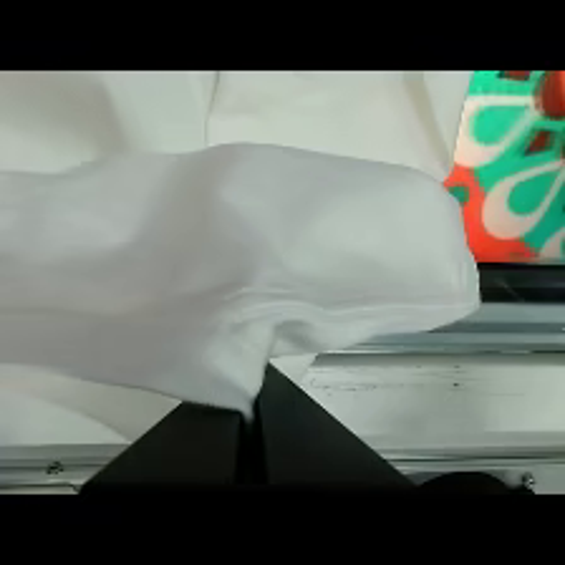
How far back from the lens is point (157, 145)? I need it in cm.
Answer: ~30.9 cm
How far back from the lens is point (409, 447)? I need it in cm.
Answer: ~42.7 cm
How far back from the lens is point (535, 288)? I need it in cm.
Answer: ~37.8 cm
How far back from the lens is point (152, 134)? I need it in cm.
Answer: ~30.6 cm
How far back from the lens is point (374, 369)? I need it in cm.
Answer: ~39.6 cm
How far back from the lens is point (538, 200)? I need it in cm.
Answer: ~34.9 cm
